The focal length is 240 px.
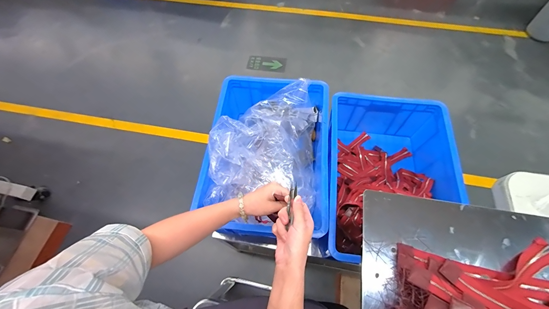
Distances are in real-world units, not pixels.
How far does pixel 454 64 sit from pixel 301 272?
7.179ft

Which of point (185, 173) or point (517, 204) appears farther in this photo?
point (185, 173)

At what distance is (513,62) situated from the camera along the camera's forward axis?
1795 mm

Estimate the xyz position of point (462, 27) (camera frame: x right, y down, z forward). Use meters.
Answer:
(1.531, -1.029, 1.964)

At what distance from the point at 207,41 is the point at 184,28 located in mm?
250

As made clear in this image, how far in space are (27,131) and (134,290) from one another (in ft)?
6.56

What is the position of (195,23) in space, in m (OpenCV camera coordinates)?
(-0.674, -1.122, 2.067)

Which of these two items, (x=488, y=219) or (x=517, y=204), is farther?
(x=517, y=204)

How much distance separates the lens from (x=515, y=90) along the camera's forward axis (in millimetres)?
1710

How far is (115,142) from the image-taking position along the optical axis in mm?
1593

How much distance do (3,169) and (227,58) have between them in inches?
65.39

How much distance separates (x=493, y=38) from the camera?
187.8cm

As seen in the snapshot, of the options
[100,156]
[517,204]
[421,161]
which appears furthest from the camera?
[100,156]

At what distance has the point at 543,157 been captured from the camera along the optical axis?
137.3cm

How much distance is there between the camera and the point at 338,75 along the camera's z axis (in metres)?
1.82

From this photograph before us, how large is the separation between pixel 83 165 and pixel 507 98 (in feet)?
9.45

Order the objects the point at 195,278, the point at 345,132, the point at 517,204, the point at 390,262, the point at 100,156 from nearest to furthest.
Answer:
the point at 390,262, the point at 517,204, the point at 345,132, the point at 195,278, the point at 100,156

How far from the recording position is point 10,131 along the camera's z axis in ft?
5.32

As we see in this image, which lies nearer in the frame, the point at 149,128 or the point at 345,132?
the point at 345,132

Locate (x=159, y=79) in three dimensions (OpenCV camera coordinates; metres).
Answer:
(-0.967, -0.633, 2.032)

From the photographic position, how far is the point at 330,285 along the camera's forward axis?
1.13 m

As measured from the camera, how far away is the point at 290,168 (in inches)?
31.81

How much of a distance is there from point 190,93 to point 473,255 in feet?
6.77
